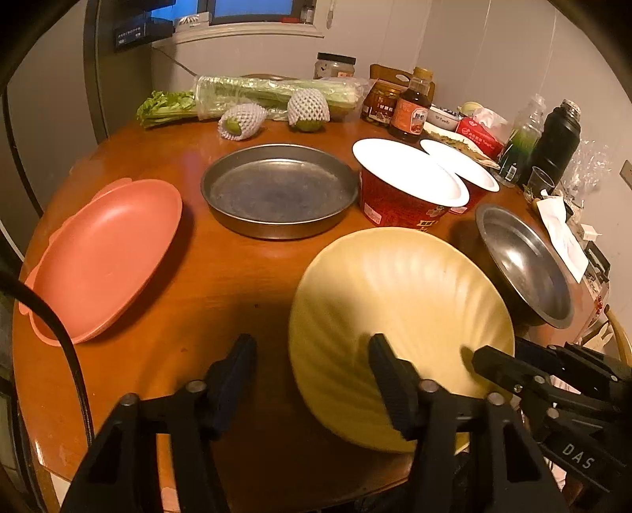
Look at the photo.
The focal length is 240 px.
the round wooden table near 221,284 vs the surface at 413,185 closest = the round wooden table near 221,284
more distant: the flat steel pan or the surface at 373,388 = the flat steel pan
